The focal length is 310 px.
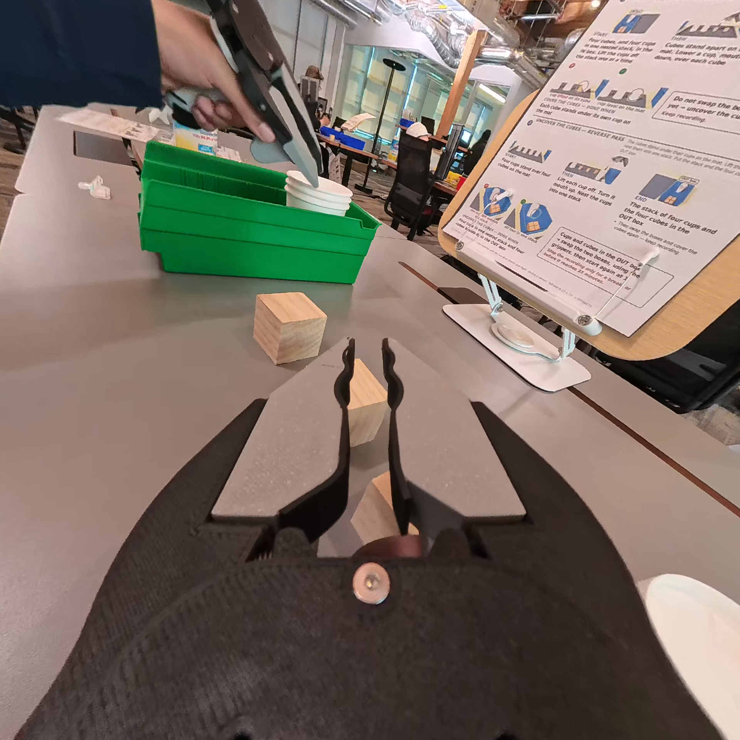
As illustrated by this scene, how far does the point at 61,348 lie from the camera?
0.811 feet

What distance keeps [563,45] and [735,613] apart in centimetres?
738.2

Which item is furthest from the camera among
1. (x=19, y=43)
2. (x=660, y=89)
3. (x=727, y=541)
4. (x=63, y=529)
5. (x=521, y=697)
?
(x=660, y=89)

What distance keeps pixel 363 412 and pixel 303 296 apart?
0.158 meters

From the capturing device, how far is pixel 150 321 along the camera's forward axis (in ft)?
0.989

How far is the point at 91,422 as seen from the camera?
20.8 cm

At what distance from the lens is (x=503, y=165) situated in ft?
1.395

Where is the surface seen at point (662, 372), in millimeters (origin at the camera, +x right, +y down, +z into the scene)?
(1369, 10, 1454)

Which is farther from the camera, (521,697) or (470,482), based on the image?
(470,482)

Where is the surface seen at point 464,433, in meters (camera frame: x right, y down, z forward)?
(0.026, 0.017, 0.084)

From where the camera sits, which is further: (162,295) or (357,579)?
(162,295)

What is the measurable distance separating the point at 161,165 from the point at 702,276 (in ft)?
2.190

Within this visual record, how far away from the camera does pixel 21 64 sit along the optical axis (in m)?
0.213

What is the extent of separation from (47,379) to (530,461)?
1.012 ft

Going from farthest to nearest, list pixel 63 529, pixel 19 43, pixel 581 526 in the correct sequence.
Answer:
pixel 19 43, pixel 63 529, pixel 581 526

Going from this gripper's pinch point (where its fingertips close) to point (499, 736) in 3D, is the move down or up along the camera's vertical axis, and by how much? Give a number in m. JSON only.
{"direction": "down", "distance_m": 0.058}

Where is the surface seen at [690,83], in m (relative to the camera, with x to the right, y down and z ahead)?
(0.325, -0.290, 0.315)

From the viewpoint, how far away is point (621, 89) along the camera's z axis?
351 mm

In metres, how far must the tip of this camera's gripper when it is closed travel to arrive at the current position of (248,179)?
0.510

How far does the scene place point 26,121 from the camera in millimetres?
2748

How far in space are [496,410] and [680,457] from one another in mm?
254

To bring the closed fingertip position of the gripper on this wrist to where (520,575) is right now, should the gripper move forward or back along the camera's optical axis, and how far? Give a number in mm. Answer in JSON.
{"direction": "back", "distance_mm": 98}

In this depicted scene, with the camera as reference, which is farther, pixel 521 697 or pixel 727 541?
pixel 727 541

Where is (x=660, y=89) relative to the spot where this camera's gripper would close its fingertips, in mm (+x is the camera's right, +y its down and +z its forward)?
(309, -283, 176)

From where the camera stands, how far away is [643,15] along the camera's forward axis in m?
0.352

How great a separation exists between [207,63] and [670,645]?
0.453m

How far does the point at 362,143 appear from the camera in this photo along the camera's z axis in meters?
4.102
